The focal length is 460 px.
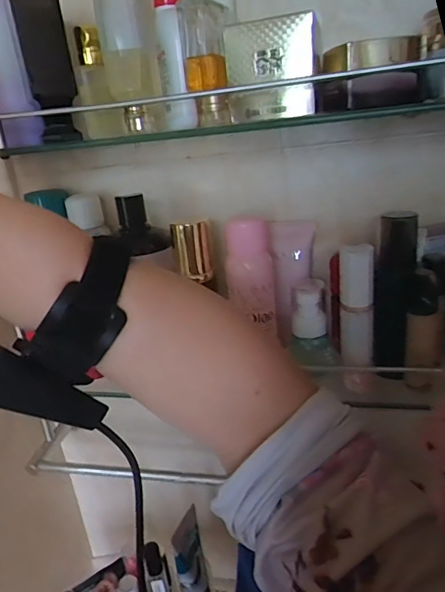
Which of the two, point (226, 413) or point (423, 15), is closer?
point (226, 413)

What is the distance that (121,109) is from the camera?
0.401 metres

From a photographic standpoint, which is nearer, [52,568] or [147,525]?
[52,568]

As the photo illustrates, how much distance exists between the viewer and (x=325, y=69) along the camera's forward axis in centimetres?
38.1

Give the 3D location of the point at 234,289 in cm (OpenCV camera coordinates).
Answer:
(1.1, -0.6, 42.0)

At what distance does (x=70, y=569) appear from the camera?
629 millimetres

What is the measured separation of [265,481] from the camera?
25.1cm

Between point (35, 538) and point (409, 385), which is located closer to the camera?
point (409, 385)

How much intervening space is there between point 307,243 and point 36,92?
0.277 m

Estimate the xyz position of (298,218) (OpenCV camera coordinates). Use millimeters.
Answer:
(79, -81, 480)

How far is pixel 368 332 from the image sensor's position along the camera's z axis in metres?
0.399

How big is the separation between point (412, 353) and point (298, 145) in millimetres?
222

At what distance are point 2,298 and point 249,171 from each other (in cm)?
30.2

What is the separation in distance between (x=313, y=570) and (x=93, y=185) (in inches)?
16.35

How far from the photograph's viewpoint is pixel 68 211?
0.486 m

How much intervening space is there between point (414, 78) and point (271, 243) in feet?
0.576

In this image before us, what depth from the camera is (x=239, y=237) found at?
0.404 metres

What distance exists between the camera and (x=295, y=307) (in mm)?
435

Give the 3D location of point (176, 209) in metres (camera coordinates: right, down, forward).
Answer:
(-0.050, -0.095, 0.505)

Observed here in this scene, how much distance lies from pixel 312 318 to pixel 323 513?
23.0 centimetres

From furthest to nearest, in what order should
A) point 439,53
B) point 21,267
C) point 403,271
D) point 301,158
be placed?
point 301,158
point 403,271
point 439,53
point 21,267

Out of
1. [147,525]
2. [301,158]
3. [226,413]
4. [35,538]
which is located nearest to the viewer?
[226,413]

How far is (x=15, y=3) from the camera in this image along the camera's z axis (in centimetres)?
36.2
